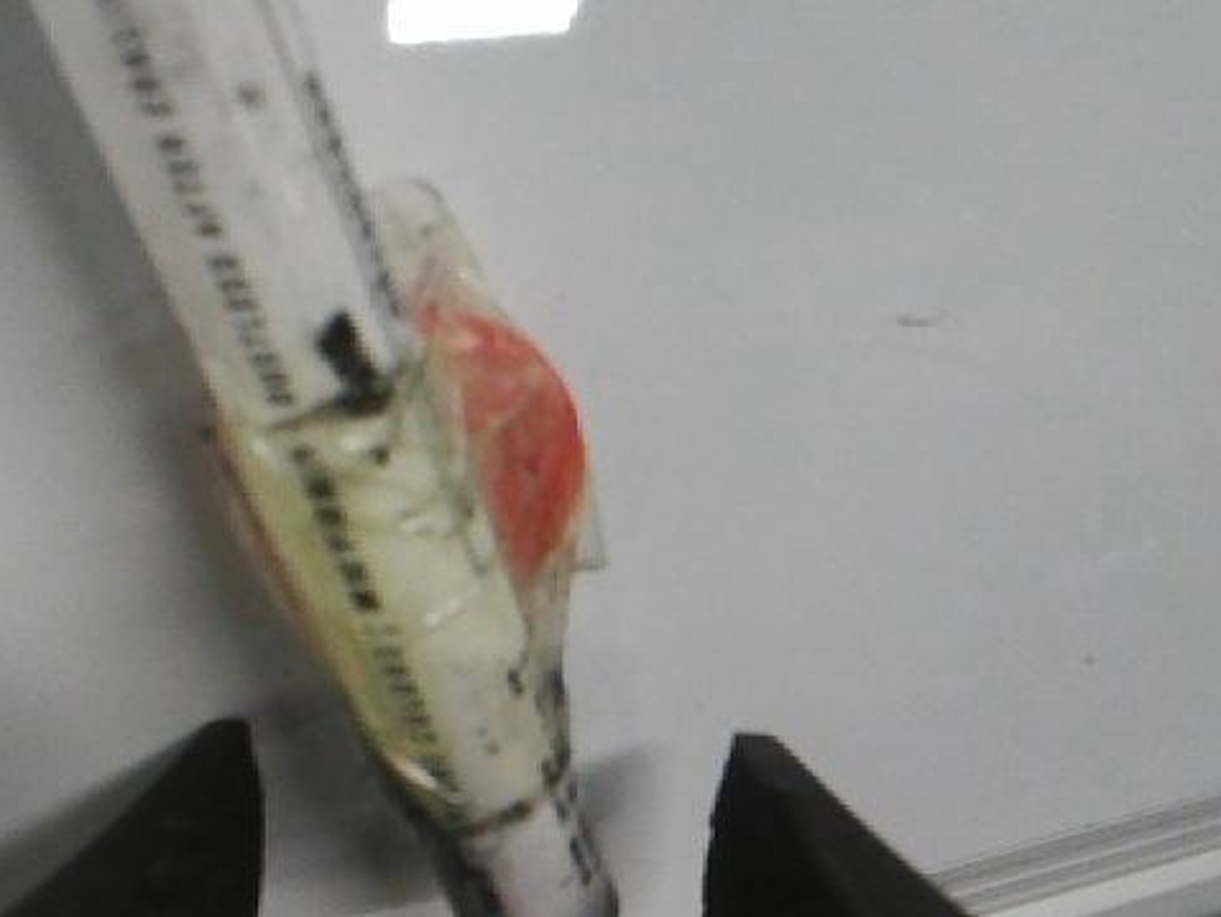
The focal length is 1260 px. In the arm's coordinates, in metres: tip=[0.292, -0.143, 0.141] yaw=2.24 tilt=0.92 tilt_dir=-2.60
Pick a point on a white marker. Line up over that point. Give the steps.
White marker: pixel (415, 614)
Spot straight below the gripper: (485, 817)
Offset right in the image: about -0.011 m
Offset up in the image: about 0.005 m
Image right, in the arm's axes = (cos(yaw), sin(yaw)) = (cos(2.24), sin(2.24)) = (-0.620, 0.784)
Image up, in the arm's axes = (-sin(yaw), cos(yaw)) = (-0.784, -0.620)
Move = offset right * image right + offset up * image up = -0.011 * (-0.620, 0.784) + 0.005 * (-0.784, -0.620) = (0.003, -0.012) m
Goal = tip + move = (0.292, -0.143) + (0.003, -0.012) = (0.295, -0.155) m
Distance to move = sqrt(0.003^2 + (-0.012)^2) = 0.012 m
Lined up to begin with (within 0.02 m)? 0.012 < 0.02, so yes
